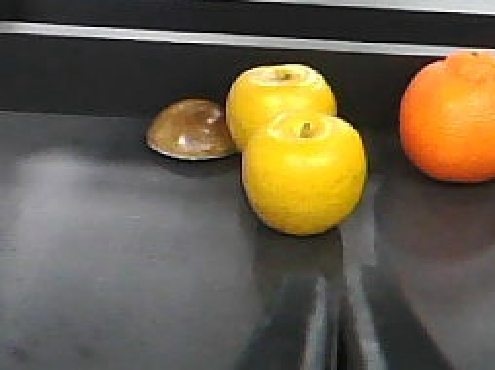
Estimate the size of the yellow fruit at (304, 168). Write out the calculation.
Real size ≈ 8.4 cm
Edge pixels: (304, 111), (304, 234)
Apparent size = 234 - 111 = 123 px
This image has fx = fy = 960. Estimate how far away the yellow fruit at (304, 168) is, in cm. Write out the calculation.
Distance from the camera = focal length · real size / apparent size = 960 · 8.4 / 123 = 65.6 cm
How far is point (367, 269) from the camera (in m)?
0.616
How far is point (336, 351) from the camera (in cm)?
10.0
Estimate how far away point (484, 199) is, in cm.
70.7
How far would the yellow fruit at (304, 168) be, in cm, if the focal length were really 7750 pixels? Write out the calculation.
Distance from the camera = focal length · real size / apparent size = 7750 · 8.4 / 123 = 529.3 cm
